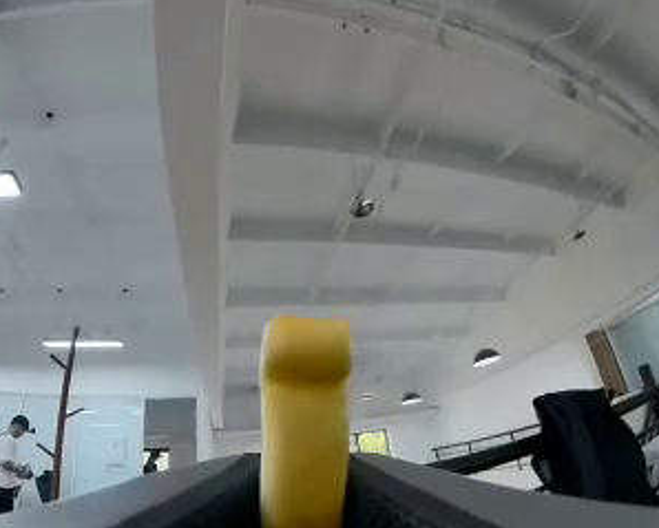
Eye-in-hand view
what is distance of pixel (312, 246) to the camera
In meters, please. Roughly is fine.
4.4 metres
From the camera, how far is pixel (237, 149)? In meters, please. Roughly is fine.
3.0 metres
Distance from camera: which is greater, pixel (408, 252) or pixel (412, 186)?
pixel (408, 252)
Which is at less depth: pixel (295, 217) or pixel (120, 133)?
pixel (120, 133)
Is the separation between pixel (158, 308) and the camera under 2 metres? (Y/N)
N
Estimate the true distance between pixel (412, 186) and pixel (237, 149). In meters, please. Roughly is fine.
2.0 metres
